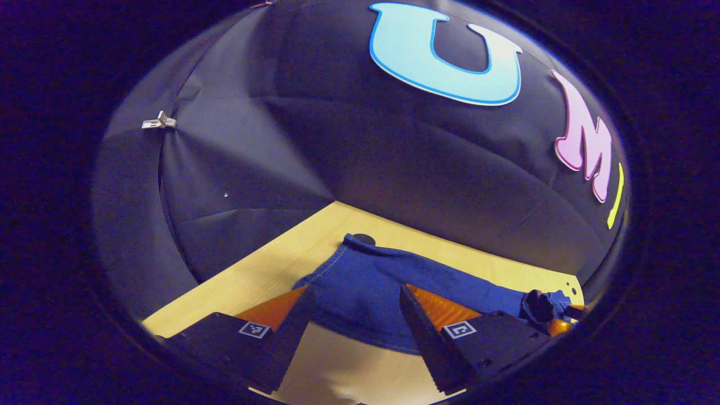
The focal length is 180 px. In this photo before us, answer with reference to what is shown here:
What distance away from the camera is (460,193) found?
0.34 metres

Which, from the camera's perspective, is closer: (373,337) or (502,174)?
(373,337)

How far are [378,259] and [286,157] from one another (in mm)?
370

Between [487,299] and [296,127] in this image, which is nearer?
[487,299]

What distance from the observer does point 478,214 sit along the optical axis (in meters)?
0.34

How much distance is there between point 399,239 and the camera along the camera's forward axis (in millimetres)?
402

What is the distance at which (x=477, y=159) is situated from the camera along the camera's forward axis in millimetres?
276

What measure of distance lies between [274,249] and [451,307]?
318 mm

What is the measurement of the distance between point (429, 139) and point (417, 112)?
62 mm

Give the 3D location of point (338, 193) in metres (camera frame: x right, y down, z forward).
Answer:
(-0.055, -0.035, 0.488)

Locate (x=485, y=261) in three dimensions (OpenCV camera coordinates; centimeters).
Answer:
(31.6, 16.2, 35.1)

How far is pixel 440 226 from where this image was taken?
0.41 m

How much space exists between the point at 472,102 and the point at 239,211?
1.918 ft

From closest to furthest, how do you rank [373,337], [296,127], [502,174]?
[373,337], [502,174], [296,127]

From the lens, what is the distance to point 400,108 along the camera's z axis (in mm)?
280

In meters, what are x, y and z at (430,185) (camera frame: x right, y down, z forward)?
(0.152, -0.048, 0.359)

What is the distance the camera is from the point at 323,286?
255 millimetres

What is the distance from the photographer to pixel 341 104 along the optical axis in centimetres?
31.6

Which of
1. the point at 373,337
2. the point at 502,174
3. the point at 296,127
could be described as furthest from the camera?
the point at 296,127

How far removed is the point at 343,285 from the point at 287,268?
0.10 metres

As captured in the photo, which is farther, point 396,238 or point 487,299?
point 396,238

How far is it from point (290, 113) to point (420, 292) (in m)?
0.47

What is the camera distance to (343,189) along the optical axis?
0.47 m
